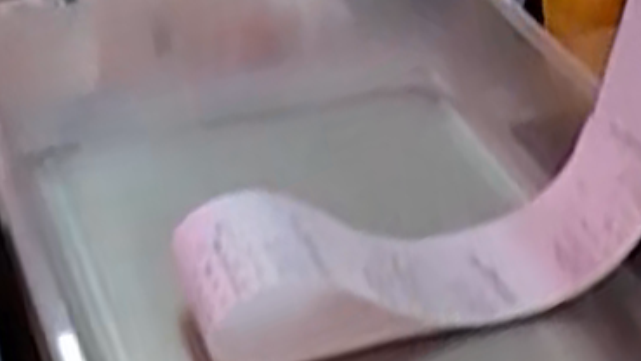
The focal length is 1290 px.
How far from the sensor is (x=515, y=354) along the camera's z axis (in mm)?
525

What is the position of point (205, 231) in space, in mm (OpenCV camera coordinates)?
(-44, 20, 498)

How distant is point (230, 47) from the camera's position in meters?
0.809

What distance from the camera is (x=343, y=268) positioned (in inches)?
19.62

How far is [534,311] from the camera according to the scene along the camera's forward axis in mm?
544

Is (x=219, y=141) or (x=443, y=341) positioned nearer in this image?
(x=443, y=341)

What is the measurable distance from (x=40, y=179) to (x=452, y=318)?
0.662ft

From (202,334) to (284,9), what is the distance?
37.4 cm

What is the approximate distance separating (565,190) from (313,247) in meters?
0.135

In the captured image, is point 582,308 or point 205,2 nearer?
point 582,308

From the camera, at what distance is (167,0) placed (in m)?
0.780

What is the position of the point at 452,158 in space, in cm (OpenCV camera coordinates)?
(7.0, -1.2, 68.9)

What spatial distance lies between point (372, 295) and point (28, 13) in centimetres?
32.8

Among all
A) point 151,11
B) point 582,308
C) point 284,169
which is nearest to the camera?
point 582,308

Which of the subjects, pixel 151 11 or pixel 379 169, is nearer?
pixel 379 169

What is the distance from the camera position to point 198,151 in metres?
0.636

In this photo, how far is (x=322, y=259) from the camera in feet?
1.619

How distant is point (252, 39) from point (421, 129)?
17.8 centimetres

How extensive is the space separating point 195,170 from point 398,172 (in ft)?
0.381

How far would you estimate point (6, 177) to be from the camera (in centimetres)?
59.2

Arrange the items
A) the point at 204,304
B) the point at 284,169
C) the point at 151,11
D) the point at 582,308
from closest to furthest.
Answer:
the point at 204,304, the point at 582,308, the point at 284,169, the point at 151,11

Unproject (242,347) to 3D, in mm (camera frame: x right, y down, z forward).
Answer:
(-29, 63, 491)

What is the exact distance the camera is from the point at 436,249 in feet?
1.820
